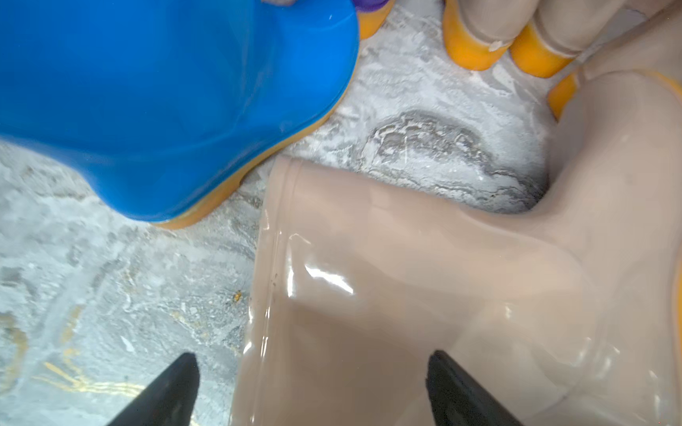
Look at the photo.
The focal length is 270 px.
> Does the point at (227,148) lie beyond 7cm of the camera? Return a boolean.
True
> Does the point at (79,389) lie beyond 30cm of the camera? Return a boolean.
False
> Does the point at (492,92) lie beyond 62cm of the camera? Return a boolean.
False
